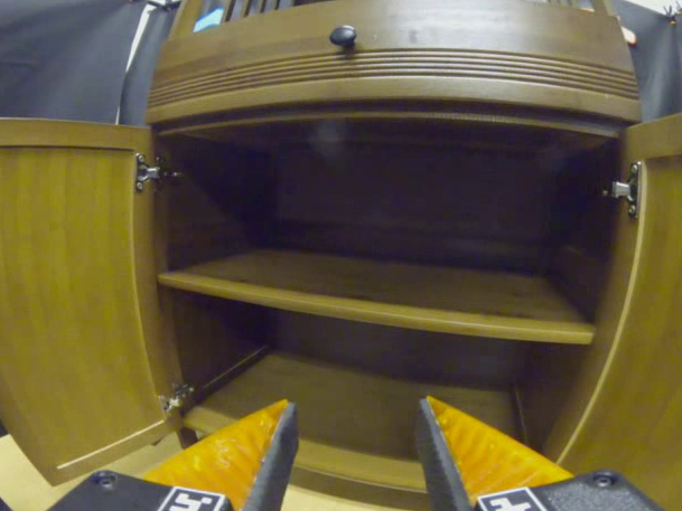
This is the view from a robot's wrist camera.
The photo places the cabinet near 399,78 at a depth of 10.4 inches.
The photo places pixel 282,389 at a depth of 22.8 inches.
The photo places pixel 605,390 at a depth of 8.4 inches.
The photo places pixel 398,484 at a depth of 14.0 inches.
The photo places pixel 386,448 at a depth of 17.1 inches.
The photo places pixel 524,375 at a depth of 20.0 inches.
